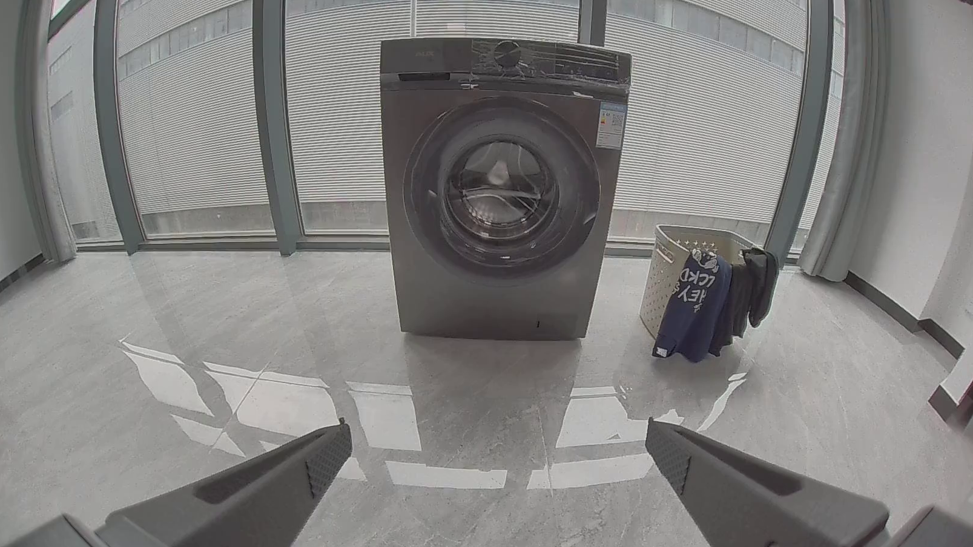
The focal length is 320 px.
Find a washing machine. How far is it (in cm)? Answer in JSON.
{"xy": [502, 135], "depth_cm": 71.0}
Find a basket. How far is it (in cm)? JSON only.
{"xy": [716, 242], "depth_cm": 103.7}
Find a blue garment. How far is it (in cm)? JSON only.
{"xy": [700, 294], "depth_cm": 81.1}
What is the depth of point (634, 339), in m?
1.01
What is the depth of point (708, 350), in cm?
87.4
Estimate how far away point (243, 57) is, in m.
1.14
